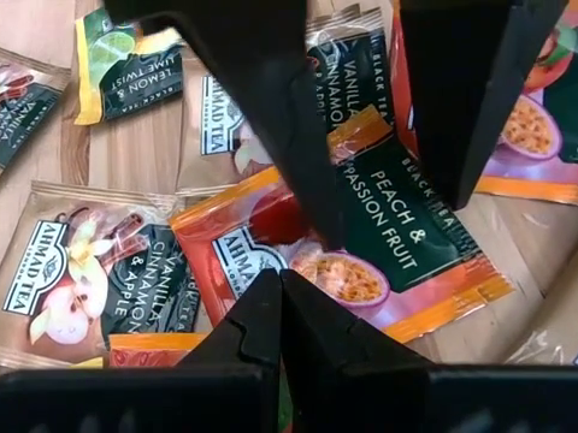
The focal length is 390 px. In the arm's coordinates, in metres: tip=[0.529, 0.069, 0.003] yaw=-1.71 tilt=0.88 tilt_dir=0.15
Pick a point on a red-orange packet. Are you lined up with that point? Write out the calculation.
Red-orange packet: at (252, 245)
Going straight down, the gripper lands at: (288, 287)
Offset right in the picture ≈ -0.010 m
Offset up in the picture ≈ 0.014 m
Picture right, in the arm's axes = (cos(yaw), sin(yaw)) = (cos(-1.71), sin(-1.71)) = (-0.139, -0.990)
Picture up, in the arm's axes = (-sin(yaw), cos(yaw)) = (0.990, -0.139)
Move = offset right × picture right + offset up × picture up = -0.010 × (-0.139, -0.990) + 0.014 × (0.990, -0.139) = (0.015, 0.008) m
New position = tip + move = (0.529, 0.069) + (0.015, 0.008) = (0.544, 0.077) m
Length of the move = √(0.015² + 0.008²) = 0.017 m
Lined up (within 0.02 m)? 0.017 < 0.02, so yes
